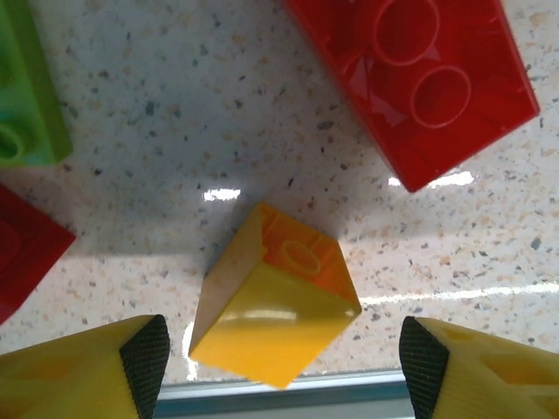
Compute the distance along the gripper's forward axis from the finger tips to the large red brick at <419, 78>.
0.5 cm.
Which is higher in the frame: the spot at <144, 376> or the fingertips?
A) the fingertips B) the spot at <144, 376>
A) the fingertips
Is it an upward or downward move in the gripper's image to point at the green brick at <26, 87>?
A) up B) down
A) up
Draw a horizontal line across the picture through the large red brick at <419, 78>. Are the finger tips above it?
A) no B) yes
A) no
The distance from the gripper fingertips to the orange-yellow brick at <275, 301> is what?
1.4 cm.
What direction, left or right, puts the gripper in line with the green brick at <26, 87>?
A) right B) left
B) left
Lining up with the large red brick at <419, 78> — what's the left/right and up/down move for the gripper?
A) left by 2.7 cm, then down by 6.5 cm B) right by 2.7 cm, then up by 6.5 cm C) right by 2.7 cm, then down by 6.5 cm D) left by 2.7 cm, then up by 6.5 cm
B) right by 2.7 cm, then up by 6.5 cm
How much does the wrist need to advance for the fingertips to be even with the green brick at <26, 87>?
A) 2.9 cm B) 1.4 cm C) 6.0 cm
B) 1.4 cm
